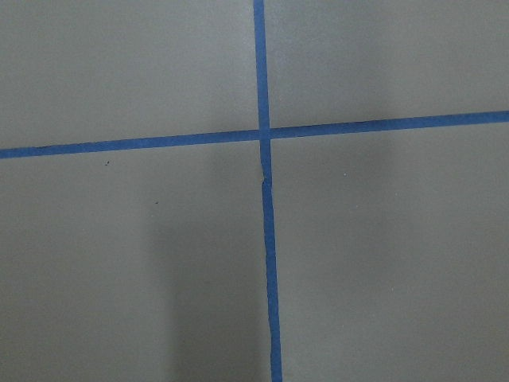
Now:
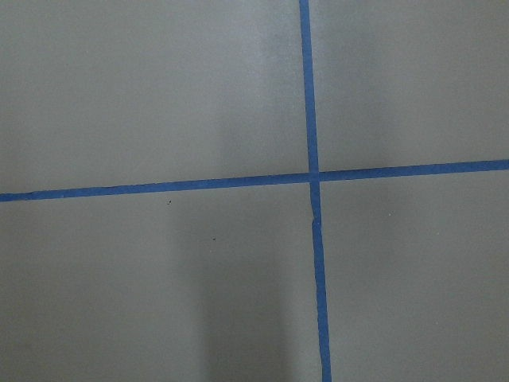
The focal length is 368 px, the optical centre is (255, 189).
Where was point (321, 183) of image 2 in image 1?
[272, 141]
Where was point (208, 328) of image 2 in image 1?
[151, 298]
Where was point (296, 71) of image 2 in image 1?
[245, 15]
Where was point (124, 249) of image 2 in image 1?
[59, 215]
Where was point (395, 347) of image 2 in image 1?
[348, 316]
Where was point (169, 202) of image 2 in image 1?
[107, 163]
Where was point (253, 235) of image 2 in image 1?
[198, 199]
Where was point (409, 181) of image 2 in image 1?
[366, 137]
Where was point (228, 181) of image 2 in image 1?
[171, 139]
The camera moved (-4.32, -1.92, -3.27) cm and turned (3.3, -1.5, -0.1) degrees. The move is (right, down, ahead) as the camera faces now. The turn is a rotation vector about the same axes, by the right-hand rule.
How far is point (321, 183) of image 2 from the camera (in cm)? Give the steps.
Match in image 1: (272, 141)
Lens distortion: small
With the camera's turn undone = (272, 141) rotated by (-3.3, 1.5, 0.1) degrees = (282, 162)
Disparity in x = 282 − 321 = -39 px
Pixels from centre = 282 − 255 = 27 px
Depth = (focal length × move right − pixels from centre × move ahead) ÷ disparity = (368 × (-4.32) − 27 × (-3.27)) ÷ (-39) = (-1589.76 − (-88.29)) ÷ (-39) = -1501.47 ÷ (-39) = 38.5 cm
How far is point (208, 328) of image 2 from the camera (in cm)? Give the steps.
Match in image 1: (151, 298)
Lens distortion: small
With the camera's turn undone = (151, 298) rotated by (-3.3, 1.5, 0.1) degrees = (159, 320)
Disparity in x = 159 − 208 = -49 px
Pixels from centre = 159 − 255 = -96 px
Depth = (focal length × move right − pixels from centre × move ahead) ÷ disparity = (368 × (-4.32) − (-96) × (-3.27)) ÷ (-49) = (-1589.76 − 313.92) ÷ (-49) = -1903.68 ÷ (-49) = 38.9 cm
